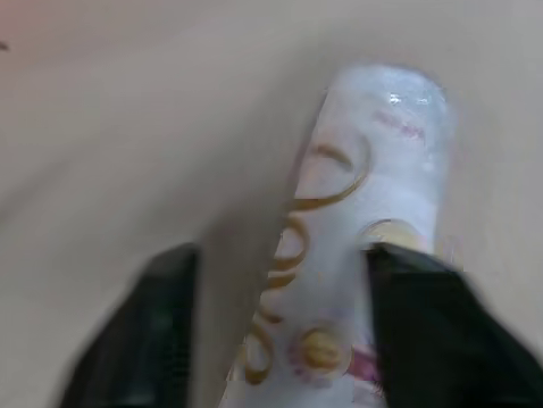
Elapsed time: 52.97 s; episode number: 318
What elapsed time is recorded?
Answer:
The recorded elapsed time is 52.97 s.
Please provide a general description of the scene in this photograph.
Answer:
A white package with rounded corners, decorated with golden-brown swirls and small round motifs, lies on a plain, pale surface. The dark, blurred fingers of a gripper appear at the lower left and lower right. The image as a whole is soft and somewhat out of focus.
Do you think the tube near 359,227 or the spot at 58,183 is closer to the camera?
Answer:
the tube near 359,227
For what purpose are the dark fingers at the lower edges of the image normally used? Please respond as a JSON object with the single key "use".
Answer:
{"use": "grasping and holding objects"}
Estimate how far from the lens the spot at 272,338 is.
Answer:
0.10 m
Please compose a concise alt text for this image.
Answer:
A blurry close-up shows a gripper positioned near a white, swirl-patterned package on a pale surface.
